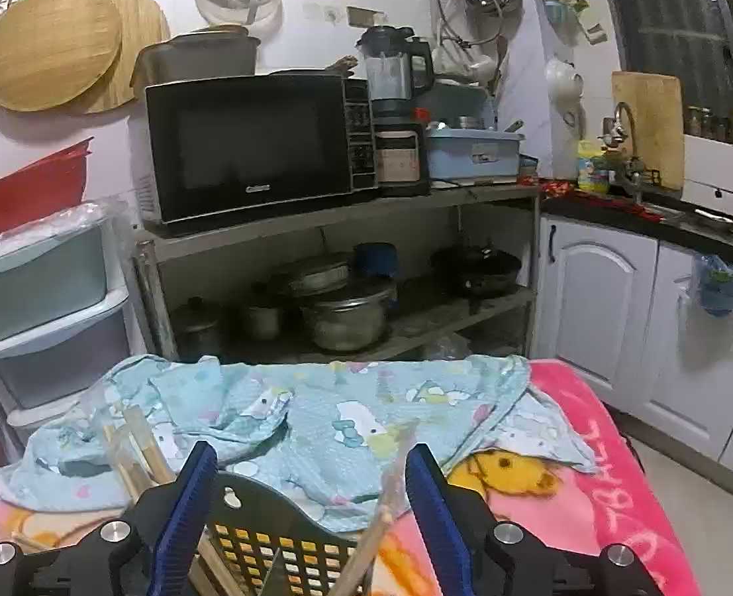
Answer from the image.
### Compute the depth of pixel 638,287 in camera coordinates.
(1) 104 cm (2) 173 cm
1

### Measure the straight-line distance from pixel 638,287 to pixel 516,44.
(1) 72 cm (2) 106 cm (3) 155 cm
2

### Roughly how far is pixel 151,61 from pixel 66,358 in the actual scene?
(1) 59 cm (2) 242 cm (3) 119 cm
1

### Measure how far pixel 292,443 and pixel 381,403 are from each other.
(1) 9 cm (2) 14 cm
2

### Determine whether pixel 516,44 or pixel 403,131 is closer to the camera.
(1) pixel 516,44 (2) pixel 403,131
2

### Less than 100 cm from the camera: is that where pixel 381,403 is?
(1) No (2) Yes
2

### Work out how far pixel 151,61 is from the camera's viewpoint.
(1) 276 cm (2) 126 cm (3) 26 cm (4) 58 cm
4

